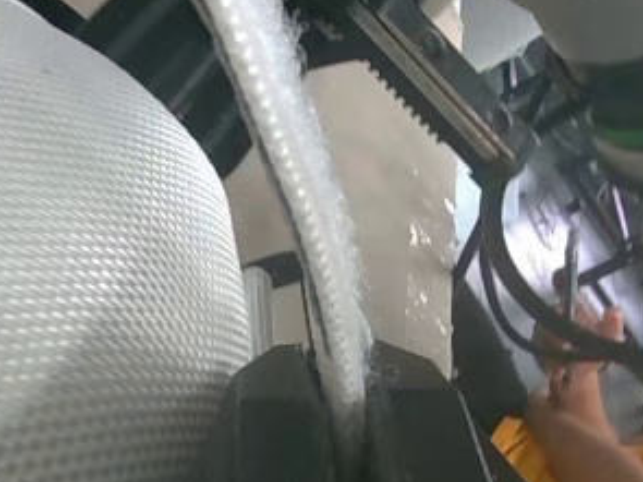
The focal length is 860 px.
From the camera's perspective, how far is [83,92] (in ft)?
0.336

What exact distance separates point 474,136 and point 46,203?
0.308 feet

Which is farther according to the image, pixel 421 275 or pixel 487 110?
pixel 421 275

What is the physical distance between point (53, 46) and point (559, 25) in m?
0.155

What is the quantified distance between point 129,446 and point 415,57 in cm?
9.7

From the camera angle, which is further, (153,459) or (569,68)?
(569,68)

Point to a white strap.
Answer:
(256,22)

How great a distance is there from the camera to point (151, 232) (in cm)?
9.6

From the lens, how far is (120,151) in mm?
100

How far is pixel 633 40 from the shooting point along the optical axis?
0.726ft

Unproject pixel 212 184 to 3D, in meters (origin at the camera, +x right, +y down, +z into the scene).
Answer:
(-0.015, -0.008, 0.117)

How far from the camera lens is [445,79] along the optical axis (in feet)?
0.512

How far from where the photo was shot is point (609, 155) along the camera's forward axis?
0.865 ft

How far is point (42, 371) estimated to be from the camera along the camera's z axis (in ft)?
0.246

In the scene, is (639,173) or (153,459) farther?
(639,173)

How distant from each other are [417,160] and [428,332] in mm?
109

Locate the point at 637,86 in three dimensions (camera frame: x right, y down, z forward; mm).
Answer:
(83, -40, 239)

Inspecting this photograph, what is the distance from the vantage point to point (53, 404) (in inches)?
2.93
